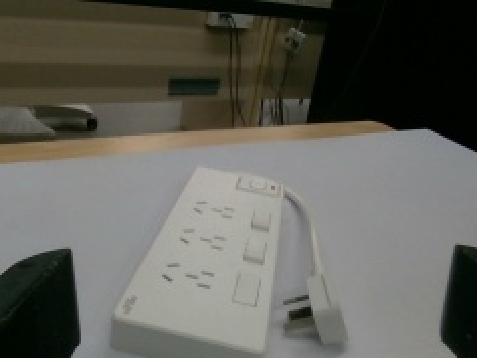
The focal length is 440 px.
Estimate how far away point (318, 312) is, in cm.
25.8
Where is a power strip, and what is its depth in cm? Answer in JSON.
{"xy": [193, 310], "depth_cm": 25.3}
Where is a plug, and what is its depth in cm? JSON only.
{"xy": [320, 316], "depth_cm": 25.9}
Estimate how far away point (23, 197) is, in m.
0.374
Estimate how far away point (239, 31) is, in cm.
153.2
